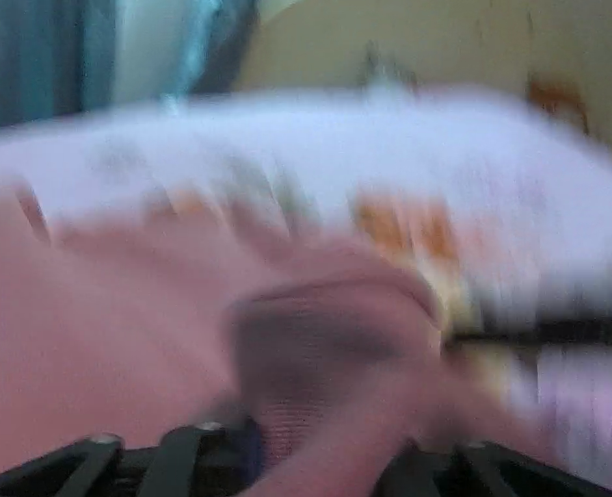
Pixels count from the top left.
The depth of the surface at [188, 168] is 39.1 cm.
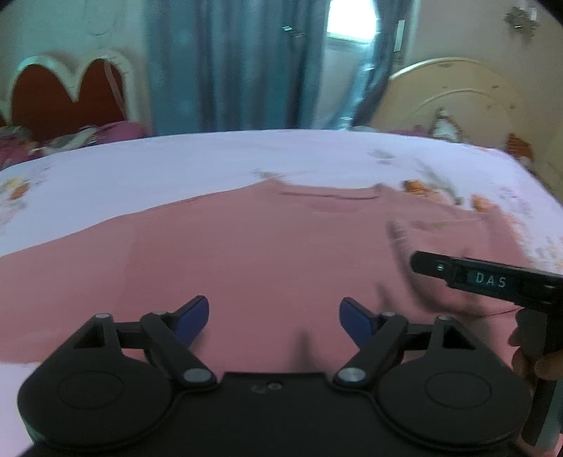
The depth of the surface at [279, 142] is 47.7 cm.
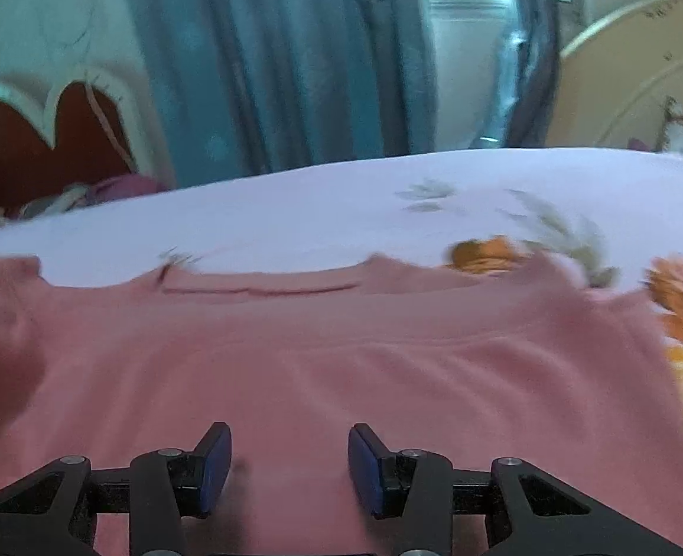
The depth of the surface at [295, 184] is 45.9 cm.
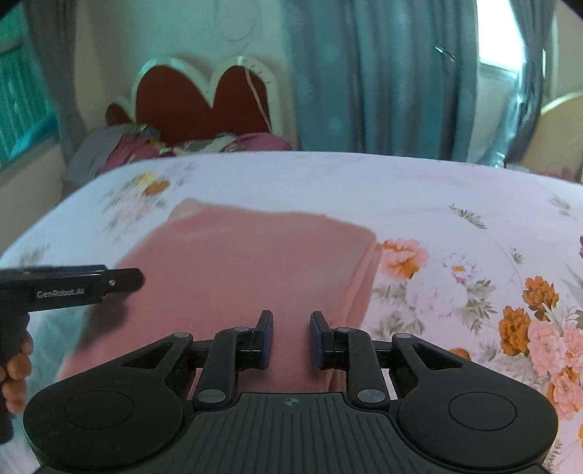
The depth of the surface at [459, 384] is 5.4 cm.
